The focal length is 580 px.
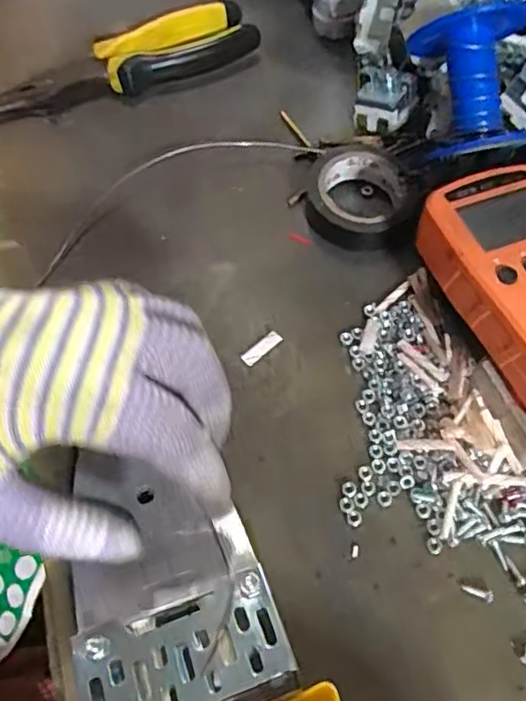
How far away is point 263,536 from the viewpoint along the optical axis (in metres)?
0.259

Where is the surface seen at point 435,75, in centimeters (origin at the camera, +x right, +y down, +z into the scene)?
(11.2, -17.4, 37.7)

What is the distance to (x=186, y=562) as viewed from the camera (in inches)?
9.27

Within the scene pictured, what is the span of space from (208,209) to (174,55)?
0.132 meters

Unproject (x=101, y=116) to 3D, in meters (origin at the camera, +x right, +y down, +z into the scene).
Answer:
(-0.099, -0.146, 0.397)

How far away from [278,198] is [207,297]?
0.080 m

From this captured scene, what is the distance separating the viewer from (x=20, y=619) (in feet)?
0.846

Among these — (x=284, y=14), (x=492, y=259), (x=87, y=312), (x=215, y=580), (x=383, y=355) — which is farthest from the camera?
(x=284, y=14)

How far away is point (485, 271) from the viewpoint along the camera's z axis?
9.82 inches

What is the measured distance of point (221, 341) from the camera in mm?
318

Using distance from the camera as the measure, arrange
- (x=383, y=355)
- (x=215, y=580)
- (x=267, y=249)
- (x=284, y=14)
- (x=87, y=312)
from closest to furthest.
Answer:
1. (x=87, y=312)
2. (x=215, y=580)
3. (x=383, y=355)
4. (x=267, y=249)
5. (x=284, y=14)

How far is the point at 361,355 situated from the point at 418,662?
0.491ft

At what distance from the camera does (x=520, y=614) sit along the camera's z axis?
0.767 feet

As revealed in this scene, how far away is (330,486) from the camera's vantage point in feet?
0.879

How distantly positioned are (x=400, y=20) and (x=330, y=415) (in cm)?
25.6

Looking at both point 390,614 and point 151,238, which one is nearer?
point 390,614

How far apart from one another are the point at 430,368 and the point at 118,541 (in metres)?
0.170

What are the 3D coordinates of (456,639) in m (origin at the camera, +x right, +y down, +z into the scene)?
(0.083, 0.125, 0.233)

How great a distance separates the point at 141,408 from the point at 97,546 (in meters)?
0.054

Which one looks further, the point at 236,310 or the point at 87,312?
the point at 236,310

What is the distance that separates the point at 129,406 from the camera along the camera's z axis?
0.185m

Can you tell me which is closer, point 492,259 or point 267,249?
point 492,259

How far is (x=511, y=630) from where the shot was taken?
0.231 meters
